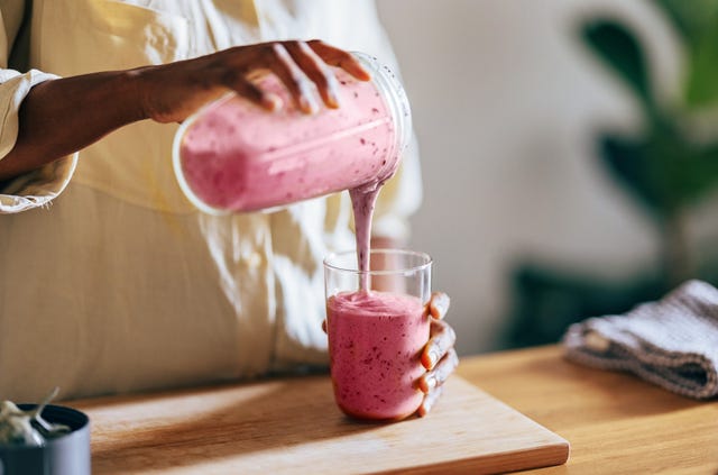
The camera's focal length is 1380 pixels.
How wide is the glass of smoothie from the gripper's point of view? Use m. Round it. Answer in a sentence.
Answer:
It measures about 0.08 m.
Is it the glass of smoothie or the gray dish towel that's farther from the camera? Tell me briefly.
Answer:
The gray dish towel, I'd say.
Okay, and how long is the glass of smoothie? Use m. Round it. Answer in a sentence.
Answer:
It measures roughly 0.13 m.
